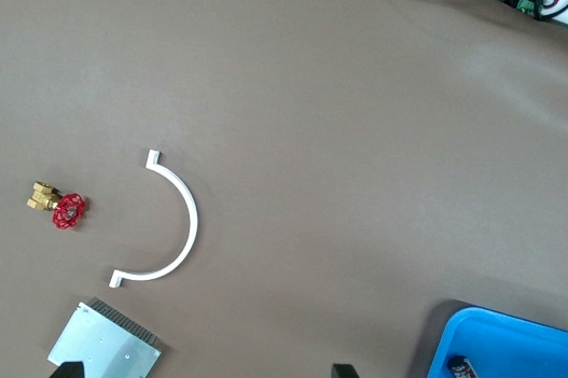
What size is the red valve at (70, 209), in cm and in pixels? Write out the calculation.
Real size ≈ 5.2 cm
Edges: (57, 227), (80, 196)
Size in pixels = √((80 - 57)² + (227 - 196)²) = 39 px
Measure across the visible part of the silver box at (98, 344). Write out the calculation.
Real size ≈ 13.0 cm
Edges: (67, 325), (147, 375)
Size in pixels = √((147 - 67)² + (375 - 325)²) = 94 px
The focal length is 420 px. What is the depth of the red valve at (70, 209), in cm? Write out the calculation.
Distance from the camera = focal length × real size / size in pixels = 420 × 5.2 / 39 = 56.0 cm
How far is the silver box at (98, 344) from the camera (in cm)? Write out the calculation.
Distance from the camera = focal length × real size / size in pixels = 420 × 13.0 / 94 = 58.1 cm
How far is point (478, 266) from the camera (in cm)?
58.1
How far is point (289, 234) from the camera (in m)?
0.58
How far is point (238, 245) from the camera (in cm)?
58.8
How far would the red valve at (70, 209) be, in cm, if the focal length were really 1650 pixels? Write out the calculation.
Distance from the camera = focal length × real size / size in pixels = 1650 × 5.2 / 39 = 220.0 cm
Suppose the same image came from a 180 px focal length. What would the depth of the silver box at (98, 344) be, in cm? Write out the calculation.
Distance from the camera = focal length × real size / size in pixels = 180 × 13.0 / 94 = 24.9 cm
